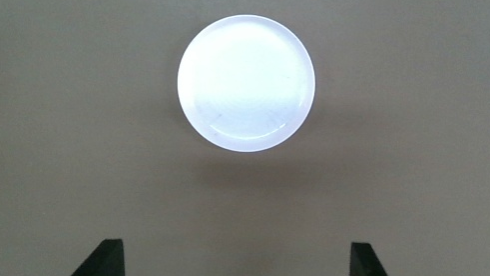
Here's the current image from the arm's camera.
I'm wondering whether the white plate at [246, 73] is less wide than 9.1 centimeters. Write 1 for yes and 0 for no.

0

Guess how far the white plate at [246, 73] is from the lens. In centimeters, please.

Roughly 53.4 centimeters.

